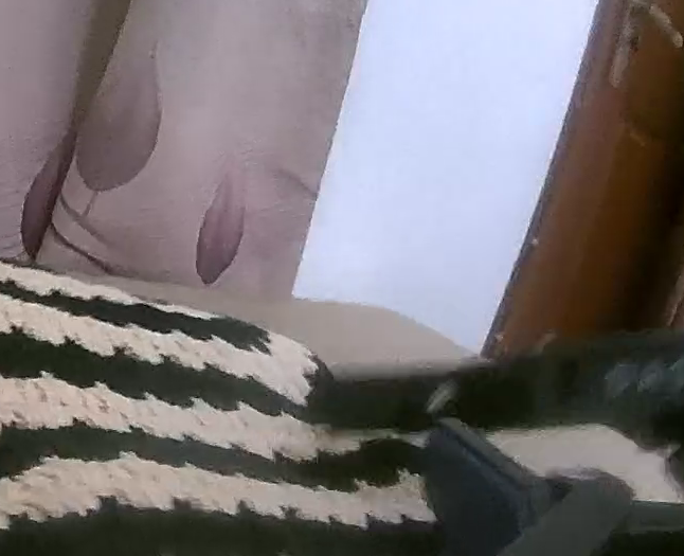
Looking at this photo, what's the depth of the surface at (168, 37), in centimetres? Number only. 44.7
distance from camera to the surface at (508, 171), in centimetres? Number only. 86.1
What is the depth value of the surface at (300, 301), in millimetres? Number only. 645
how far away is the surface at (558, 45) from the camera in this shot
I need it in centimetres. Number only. 84.8
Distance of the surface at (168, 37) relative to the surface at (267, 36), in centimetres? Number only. 10.0
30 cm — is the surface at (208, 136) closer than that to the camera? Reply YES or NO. NO.
